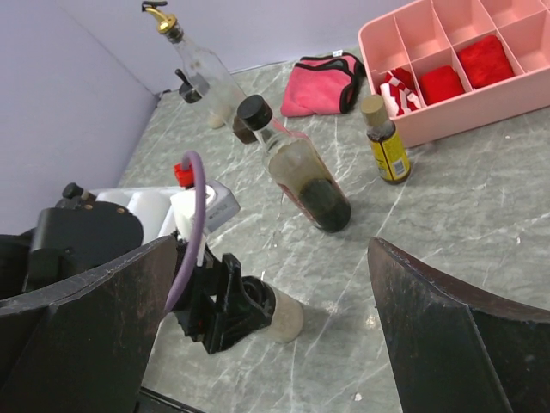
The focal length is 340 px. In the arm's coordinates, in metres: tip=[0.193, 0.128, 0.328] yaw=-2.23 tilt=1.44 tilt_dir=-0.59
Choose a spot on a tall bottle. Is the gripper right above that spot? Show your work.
Tall bottle: pixel (293, 163)
Where the gripper would land: (407, 348)
Offset right in the image ≈ -0.062 m
Offset up in the image ≈ 0.177 m
Image right, in the arm's axes = (cos(yaw), sin(yaw)) = (cos(-2.23), sin(-2.23)) = (-0.612, -0.790)
Image up, in the arm's axes = (-sin(yaw), cos(yaw)) = (0.790, -0.612)
Move = offset right × image right + offset up × image up = -0.062 × (-0.612, -0.790) + 0.177 × (0.790, -0.612) = (0.178, -0.059) m
Target = tip + move = (0.193, 0.128) + (0.178, -0.059) = (0.371, 0.069) m
Length of the move = √(0.178² + (-0.059)²) = 0.188 m
Lined up (within 0.02 m)? 0.188 ≥ 0.02, so no
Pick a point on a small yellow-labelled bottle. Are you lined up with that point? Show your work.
Small yellow-labelled bottle: pixel (387, 145)
Where the gripper would land: (407, 348)
Offset right in the image ≈ 0.031 m, ignoring height (the point only appears left of the landing spot because of the viewpoint)
Offset up in the image ≈ 0.229 m
Image right, in the arm's axes = (cos(yaw), sin(yaw)) = (cos(-2.23), sin(-2.23)) = (-0.612, -0.790)
Image up, in the arm's axes = (-sin(yaw), cos(yaw)) = (0.790, -0.612)
Move = offset right × image right + offset up × image up = 0.031 × (-0.612, -0.790) + 0.229 × (0.790, -0.612) = (0.162, -0.165) m
Target = tip + move = (0.193, 0.128) + (0.162, -0.165) = (0.355, -0.037) m
Length of the move = √(0.162² + (-0.165)²) = 0.231 m
Lined up (within 0.02 m)? 0.231 ≥ 0.02, so no
